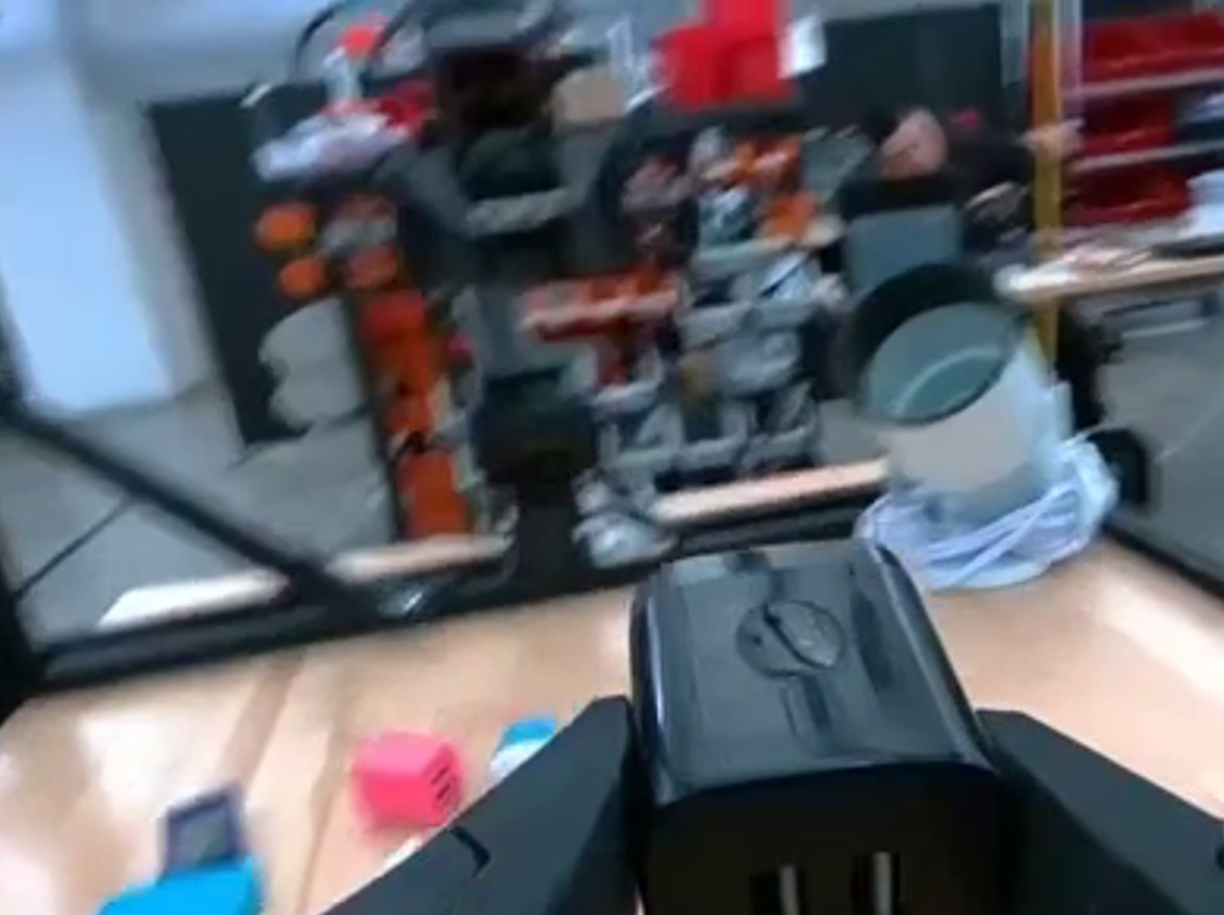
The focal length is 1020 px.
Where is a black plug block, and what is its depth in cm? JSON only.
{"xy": [800, 793], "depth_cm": 8.5}
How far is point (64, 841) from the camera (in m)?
0.50
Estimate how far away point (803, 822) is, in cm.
8.6
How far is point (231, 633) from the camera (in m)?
0.68
